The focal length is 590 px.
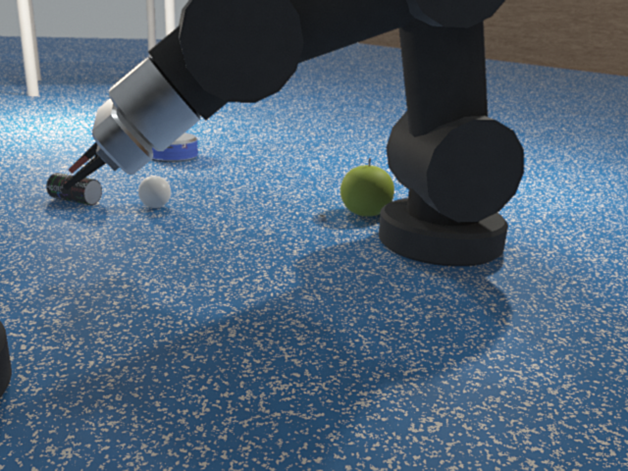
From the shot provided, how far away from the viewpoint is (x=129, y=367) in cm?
40.3

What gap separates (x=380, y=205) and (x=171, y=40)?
31.6 cm

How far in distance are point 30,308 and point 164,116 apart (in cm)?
19.6

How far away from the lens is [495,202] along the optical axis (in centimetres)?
59.2

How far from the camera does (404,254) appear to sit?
0.610m

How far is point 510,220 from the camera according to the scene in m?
0.748

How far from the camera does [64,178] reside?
725 millimetres

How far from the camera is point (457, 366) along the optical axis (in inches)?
16.79

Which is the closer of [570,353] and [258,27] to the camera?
[570,353]

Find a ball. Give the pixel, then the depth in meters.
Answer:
(154, 191), 0.706 meters

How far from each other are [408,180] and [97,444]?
1.318ft

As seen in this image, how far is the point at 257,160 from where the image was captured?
99.0cm

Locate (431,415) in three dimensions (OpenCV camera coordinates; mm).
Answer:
(74, 113, 372)

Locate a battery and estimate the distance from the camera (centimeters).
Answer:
(77,193), 71.2 centimeters

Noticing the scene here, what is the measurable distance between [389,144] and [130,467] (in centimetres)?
44.8

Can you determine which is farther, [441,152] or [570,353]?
[441,152]

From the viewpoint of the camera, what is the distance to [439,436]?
354 millimetres

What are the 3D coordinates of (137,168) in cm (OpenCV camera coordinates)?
(-15.0, -5.7, 49.5)
